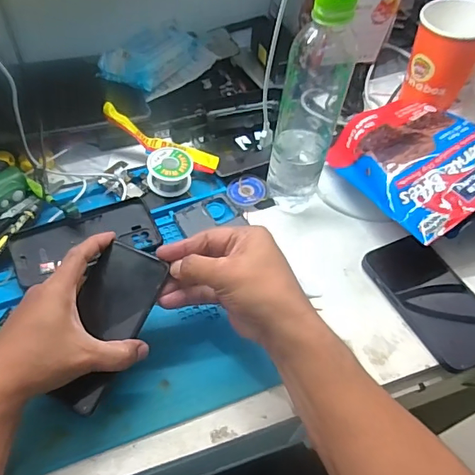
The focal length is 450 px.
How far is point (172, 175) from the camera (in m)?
0.53
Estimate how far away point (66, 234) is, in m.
0.49
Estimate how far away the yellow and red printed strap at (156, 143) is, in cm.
56.2
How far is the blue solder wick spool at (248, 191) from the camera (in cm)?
54.3
